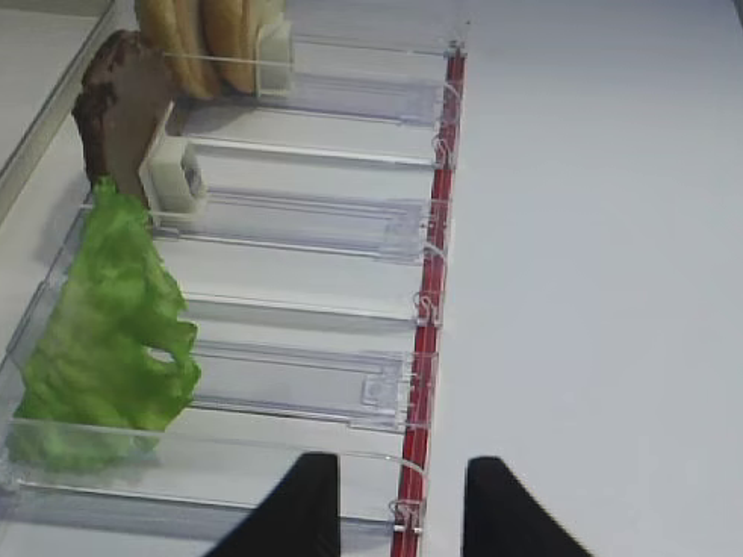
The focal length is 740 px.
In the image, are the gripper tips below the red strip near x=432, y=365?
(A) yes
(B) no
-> (A)
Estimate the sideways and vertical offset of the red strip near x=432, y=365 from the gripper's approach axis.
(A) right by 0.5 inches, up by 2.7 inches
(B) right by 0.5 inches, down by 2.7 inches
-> (B)
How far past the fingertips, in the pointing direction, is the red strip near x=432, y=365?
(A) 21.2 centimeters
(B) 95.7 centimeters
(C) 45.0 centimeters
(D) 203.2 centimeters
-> (A)
